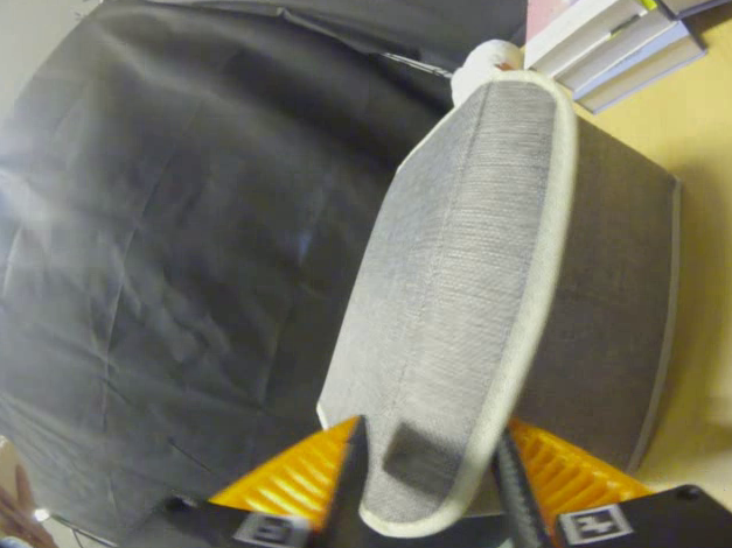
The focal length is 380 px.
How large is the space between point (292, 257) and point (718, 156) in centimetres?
74.7

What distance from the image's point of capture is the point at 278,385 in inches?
31.02

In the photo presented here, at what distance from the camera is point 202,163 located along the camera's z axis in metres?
0.756

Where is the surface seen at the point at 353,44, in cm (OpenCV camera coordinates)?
(-6.4, -68.0, 83.0)

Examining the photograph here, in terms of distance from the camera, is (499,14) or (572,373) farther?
(499,14)

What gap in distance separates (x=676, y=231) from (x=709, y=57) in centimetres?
20.3

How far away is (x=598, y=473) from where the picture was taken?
0.079 metres

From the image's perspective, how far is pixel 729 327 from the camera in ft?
0.479

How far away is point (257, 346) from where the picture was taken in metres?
0.779

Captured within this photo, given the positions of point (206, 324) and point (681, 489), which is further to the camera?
point (206, 324)

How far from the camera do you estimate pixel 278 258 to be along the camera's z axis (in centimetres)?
79.3

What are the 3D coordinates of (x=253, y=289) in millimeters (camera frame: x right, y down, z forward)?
(-237, 37, 780)

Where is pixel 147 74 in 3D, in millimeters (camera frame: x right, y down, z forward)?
(-581, -559, 715)

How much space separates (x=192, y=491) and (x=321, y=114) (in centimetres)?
108.2

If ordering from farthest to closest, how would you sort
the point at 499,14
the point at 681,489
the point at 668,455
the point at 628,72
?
the point at 499,14 > the point at 628,72 > the point at 668,455 > the point at 681,489

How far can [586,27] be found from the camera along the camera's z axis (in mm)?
234

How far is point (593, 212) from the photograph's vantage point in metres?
0.167

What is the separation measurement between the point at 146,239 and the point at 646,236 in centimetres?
84.5

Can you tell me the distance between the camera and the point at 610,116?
305mm

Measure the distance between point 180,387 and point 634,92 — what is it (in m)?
0.956

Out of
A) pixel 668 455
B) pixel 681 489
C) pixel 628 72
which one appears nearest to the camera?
pixel 681 489

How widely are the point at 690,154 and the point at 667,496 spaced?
11.36 inches

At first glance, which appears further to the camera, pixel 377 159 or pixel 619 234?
pixel 377 159
